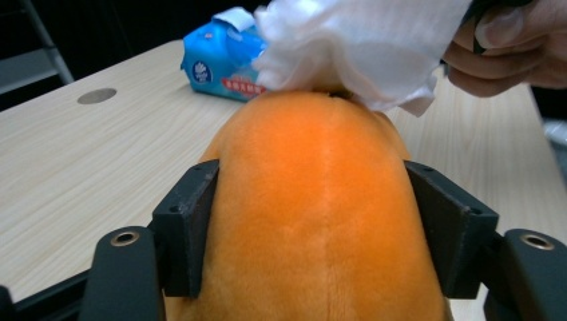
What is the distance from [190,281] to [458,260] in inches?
2.54

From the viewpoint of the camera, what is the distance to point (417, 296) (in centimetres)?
6.6

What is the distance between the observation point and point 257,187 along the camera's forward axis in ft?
0.24

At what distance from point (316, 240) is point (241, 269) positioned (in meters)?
0.02

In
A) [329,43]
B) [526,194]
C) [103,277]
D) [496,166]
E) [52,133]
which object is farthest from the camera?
[52,133]

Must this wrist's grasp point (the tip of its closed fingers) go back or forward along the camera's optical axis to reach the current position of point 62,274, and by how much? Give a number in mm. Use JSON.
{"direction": "forward", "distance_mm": 70}

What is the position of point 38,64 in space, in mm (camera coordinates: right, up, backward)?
(-1405, 549, -1649)

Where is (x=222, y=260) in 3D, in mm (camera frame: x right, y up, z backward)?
(-14, -24, -69)

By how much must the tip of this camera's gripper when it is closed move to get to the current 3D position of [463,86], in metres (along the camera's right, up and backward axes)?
(0.101, 0.053, -0.064)

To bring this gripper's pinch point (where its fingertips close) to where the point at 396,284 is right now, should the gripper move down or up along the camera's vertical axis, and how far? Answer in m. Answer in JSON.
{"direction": "down", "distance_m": 0.020}

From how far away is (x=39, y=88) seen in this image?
191.1cm

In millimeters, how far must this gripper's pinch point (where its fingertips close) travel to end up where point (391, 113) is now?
240

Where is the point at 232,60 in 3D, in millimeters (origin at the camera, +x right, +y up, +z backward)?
(-58, 112, -324)

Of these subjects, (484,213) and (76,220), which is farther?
(76,220)

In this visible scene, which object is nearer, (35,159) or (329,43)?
(329,43)

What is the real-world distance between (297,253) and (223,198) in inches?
1.00

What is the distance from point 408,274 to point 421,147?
227 millimetres

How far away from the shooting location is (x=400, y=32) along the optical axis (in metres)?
0.09

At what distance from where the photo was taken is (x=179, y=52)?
1.725ft

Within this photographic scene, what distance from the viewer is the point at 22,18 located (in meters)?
1.56

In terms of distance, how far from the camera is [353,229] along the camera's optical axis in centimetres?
6.6

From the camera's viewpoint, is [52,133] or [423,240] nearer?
[423,240]

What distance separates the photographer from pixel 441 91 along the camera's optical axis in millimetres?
354

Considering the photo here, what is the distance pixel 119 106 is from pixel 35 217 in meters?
0.18

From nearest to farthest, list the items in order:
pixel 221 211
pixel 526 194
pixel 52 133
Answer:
pixel 221 211, pixel 526 194, pixel 52 133

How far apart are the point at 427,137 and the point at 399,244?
24.3 centimetres

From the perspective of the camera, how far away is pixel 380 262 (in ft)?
0.21
